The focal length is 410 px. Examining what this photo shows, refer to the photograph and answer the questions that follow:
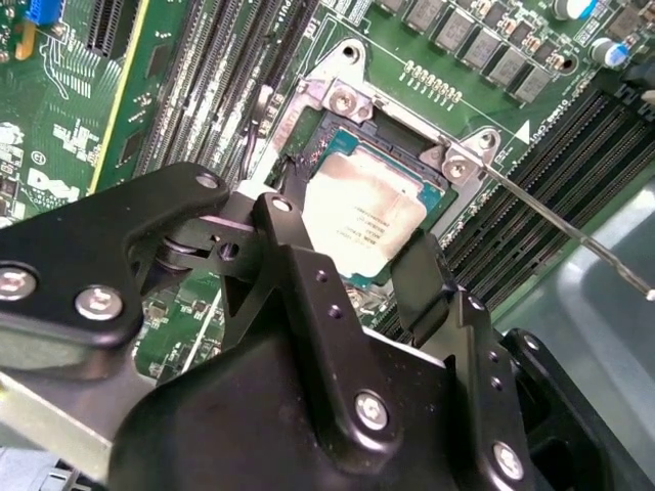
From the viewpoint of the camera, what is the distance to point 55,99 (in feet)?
0.453

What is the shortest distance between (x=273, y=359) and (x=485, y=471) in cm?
4.0

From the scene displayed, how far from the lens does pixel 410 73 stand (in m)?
0.131

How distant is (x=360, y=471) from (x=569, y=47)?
0.136 meters

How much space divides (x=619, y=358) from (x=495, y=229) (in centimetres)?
6.0

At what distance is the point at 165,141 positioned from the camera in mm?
141

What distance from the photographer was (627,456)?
3.58 inches

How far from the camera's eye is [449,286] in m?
0.125

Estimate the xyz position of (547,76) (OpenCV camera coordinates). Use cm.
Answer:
(6.9, -5.2, 12.6)

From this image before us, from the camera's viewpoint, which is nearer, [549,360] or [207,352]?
[549,360]

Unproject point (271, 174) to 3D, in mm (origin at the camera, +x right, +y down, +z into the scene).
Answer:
(-20, -25, 150)

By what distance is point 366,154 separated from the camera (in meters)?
0.140

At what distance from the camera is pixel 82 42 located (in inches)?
5.05

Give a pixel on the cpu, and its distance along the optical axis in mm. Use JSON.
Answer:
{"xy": [363, 215], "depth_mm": 149}

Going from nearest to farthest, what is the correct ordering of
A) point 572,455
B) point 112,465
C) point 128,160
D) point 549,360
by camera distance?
point 112,465, point 572,455, point 549,360, point 128,160

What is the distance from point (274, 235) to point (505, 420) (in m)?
0.064

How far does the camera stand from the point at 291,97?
13.6 cm

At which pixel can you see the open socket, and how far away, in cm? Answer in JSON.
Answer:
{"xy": [338, 127], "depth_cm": 13.9}

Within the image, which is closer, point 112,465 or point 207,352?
point 112,465
